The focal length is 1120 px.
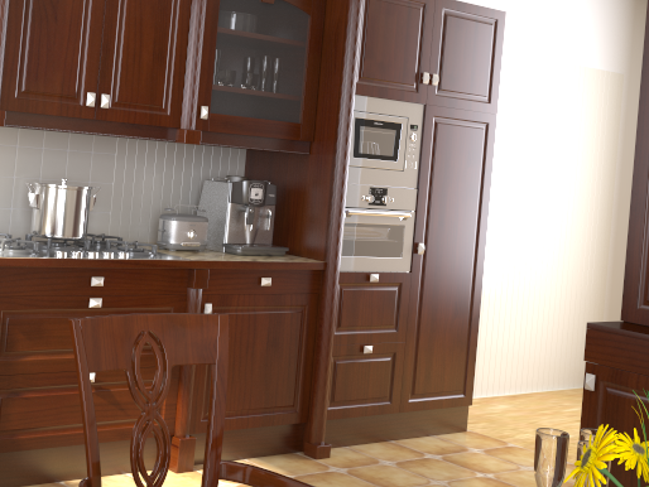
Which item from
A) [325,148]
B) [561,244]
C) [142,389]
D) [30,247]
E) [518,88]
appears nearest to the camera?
[142,389]

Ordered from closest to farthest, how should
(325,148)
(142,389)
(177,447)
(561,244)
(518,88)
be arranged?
(142,389) < (177,447) < (325,148) < (518,88) < (561,244)

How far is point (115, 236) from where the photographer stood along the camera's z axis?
176 inches

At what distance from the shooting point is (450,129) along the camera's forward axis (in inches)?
205

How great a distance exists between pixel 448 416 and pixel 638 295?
1874 millimetres

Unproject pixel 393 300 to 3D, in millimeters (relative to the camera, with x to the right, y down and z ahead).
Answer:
(302, 251, 5075)

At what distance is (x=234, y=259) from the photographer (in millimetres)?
4446

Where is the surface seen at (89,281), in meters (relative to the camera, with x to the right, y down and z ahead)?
(-0.85, 0.14, 3.99)

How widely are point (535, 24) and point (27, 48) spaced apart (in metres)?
3.53

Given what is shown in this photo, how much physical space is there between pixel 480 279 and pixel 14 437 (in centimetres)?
247

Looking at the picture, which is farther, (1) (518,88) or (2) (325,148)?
(1) (518,88)

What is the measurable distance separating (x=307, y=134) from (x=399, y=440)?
148 centimetres

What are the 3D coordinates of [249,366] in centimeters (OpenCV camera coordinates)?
(-31, 49, 455)

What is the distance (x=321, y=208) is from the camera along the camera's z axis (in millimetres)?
4764

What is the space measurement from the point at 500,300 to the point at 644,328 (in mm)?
2858

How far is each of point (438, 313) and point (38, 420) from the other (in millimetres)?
2073

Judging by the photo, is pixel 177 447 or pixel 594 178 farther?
pixel 594 178

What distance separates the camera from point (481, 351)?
6449 millimetres

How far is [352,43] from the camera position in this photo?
15.2 feet

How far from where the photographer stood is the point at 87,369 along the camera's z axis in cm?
183

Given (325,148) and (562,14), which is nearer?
(325,148)

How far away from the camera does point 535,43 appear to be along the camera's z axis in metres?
6.49

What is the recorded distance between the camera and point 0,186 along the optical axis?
433cm
